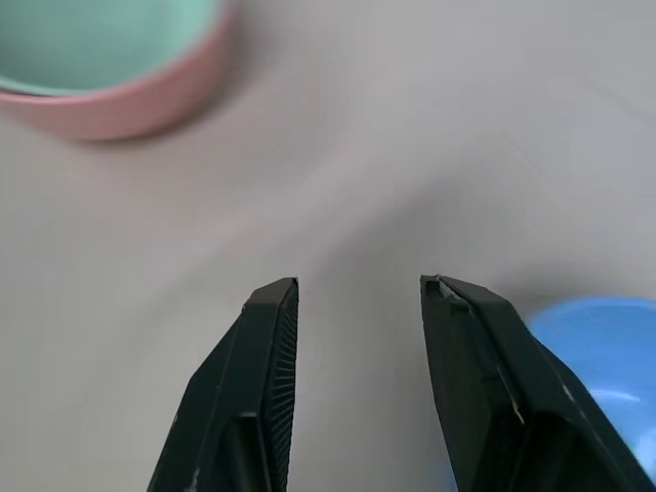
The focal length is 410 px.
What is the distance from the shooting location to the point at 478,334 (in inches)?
2.65

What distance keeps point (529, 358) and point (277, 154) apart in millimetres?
180

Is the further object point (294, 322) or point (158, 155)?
point (158, 155)

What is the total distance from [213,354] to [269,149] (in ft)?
0.553

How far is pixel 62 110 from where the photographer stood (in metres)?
0.152

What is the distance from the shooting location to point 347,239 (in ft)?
0.665

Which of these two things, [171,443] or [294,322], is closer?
[171,443]

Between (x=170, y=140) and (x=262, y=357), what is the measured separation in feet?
0.590

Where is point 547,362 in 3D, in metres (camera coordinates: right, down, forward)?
(0.035, 0.018, 0.062)

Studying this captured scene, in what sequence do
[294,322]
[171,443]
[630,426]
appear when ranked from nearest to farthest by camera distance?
[171,443] → [294,322] → [630,426]

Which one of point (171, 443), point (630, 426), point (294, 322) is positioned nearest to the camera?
point (171, 443)

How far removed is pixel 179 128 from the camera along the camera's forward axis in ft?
0.710

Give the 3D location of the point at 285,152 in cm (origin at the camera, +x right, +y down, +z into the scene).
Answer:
(-2.0, -5.1, 22.0)

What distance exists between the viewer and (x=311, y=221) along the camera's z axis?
0.206 metres

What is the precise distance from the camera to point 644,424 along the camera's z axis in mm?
178

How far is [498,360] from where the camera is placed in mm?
63

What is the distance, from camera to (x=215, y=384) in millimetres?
62

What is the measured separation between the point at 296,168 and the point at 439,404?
0.518 feet

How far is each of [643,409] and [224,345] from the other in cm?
20.2

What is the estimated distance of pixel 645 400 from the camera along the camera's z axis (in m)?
0.179

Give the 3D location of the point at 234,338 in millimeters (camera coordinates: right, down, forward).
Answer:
(-15, 16, 69)
